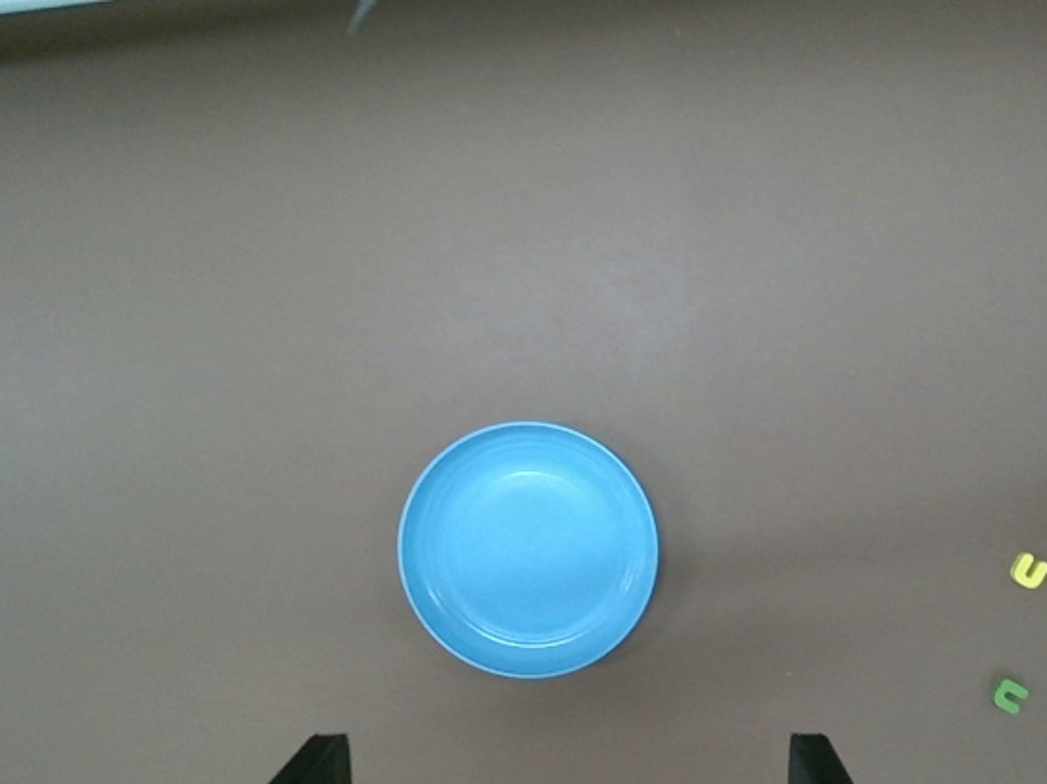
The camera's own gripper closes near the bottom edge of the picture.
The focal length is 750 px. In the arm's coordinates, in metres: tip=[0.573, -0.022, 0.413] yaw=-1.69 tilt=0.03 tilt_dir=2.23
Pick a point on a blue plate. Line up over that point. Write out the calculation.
Blue plate: at (526, 551)
Going straight down, the gripper lands at: (618, 491)
Error right in the picture ≈ -0.073 m
Error up in the picture ≈ -0.046 m
Picture right, in the arm's axes = (cos(yaw), sin(yaw)) = (cos(-1.69), sin(-1.69)) = (-0.119, -0.993)
Picture up, in the arm's axes = (-sin(yaw), cos(yaw)) = (0.993, -0.119)
Move = error right × picture right + error up × picture up = -0.073 × (-0.119, -0.993) + (-0.046) × (0.993, -0.119) = (-0.037, 0.078) m
Target = tip + move = (0.573, -0.022) + (-0.037, 0.078) = (0.536, 0.056) m
Length of the move = √((-0.037)² + 0.078²) = 0.086 m
Lined up already (within 0.02 m)? 0.086 ≥ 0.02, so no
